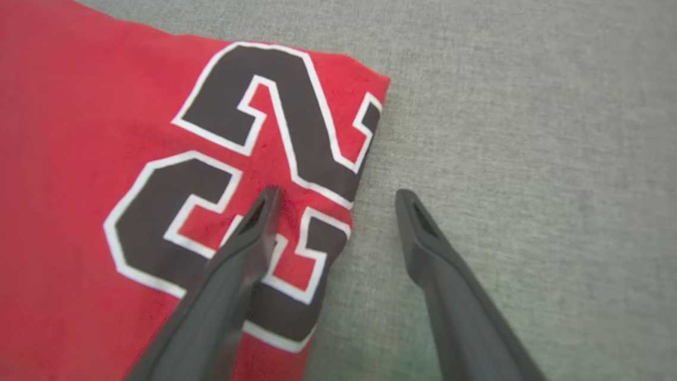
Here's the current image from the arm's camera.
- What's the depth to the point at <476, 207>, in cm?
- The depth is 11 centimetres.
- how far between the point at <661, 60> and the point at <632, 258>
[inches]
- Best guess: 4 inches.
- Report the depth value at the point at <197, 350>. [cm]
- It's 6 centimetres away.
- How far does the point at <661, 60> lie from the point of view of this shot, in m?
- Maybe 0.12 metres.
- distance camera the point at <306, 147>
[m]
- Close to 0.10 metres.
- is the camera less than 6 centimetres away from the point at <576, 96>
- nope
